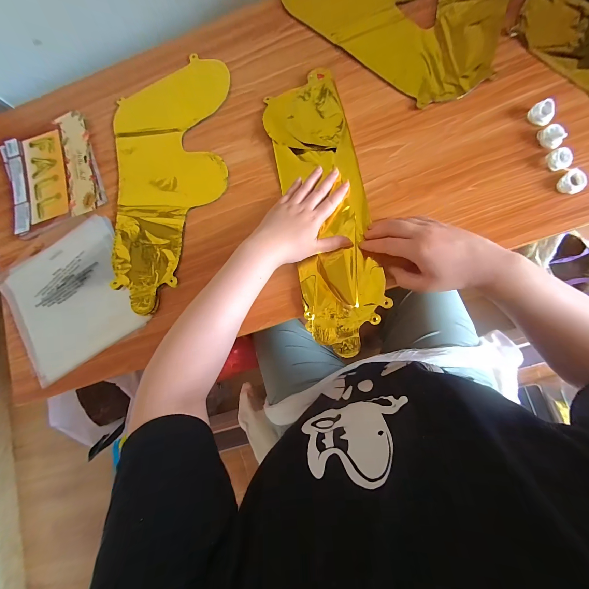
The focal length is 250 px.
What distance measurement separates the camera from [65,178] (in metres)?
0.44

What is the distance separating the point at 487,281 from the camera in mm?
297

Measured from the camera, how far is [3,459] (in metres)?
1.17

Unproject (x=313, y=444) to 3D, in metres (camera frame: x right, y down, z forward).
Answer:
(0.020, 0.160, 0.271)

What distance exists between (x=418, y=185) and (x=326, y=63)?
0.25 meters

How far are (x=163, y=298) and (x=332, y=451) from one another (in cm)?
32.3

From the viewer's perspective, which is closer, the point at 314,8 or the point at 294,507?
the point at 294,507

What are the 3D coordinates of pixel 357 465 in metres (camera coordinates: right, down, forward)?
(0.058, 0.157, 0.234)

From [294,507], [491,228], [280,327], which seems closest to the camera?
[294,507]

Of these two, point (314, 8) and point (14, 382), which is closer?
point (314, 8)

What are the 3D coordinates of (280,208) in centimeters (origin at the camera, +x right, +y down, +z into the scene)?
(-2.0, -12.5, 37.0)

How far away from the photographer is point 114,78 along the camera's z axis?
1.659ft

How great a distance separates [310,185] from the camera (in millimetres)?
384

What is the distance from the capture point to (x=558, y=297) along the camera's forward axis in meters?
0.29

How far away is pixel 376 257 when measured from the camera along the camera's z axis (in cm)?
37.1

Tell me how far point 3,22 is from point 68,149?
1.500ft

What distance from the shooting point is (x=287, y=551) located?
0.27 meters

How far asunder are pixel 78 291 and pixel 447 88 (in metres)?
0.66

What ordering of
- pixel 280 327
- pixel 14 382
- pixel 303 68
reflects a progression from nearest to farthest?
pixel 303 68 < pixel 280 327 < pixel 14 382

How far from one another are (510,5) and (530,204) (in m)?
0.31

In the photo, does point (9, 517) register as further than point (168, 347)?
Yes

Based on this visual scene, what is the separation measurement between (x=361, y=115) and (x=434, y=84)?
0.12m

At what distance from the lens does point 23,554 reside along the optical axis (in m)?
1.16
